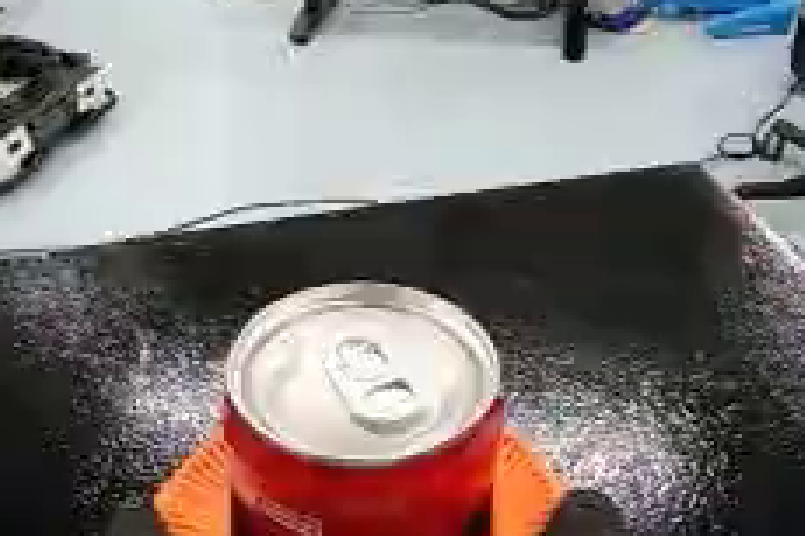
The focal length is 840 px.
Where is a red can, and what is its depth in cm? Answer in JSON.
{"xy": [362, 534], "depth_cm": 15.8}
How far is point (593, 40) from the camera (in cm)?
271.3
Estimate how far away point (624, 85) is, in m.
2.439
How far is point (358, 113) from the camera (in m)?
2.306
